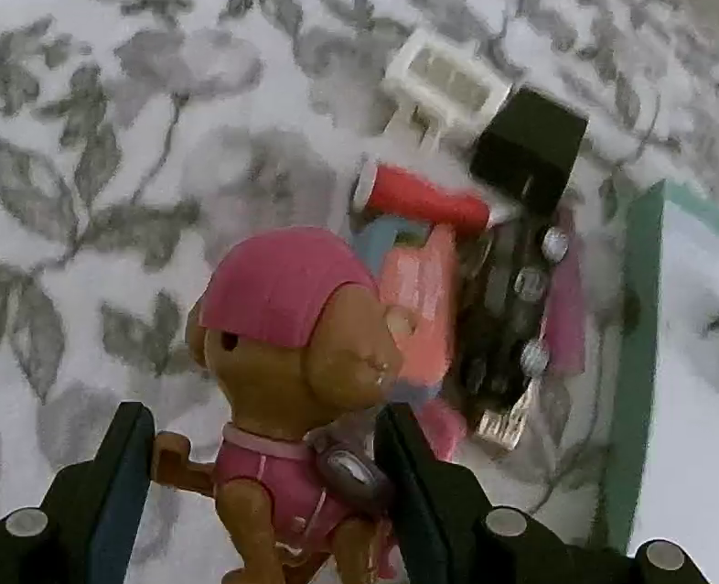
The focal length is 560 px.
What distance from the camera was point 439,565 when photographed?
7.7cm

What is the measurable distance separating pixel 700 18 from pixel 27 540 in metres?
0.559

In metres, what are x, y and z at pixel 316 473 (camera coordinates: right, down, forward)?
(-0.007, 0.034, 0.100)

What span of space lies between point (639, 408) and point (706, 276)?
119mm

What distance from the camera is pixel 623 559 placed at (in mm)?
77

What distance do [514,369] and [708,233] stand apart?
19.0cm

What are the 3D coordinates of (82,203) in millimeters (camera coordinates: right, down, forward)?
(-106, -34, 197)

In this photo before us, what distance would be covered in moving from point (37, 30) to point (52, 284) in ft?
0.432

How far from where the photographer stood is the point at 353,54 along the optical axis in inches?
10.13

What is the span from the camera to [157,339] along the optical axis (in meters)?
0.191

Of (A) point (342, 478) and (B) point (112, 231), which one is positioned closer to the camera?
(A) point (342, 478)

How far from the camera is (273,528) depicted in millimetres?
99

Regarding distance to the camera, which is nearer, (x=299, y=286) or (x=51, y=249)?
(x=299, y=286)

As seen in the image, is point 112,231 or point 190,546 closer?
point 190,546

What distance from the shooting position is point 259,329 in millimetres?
94

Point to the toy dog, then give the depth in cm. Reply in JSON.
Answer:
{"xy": [295, 386], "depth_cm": 9.4}

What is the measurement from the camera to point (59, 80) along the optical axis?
0.210 m

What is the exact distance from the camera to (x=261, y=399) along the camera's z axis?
9.6cm
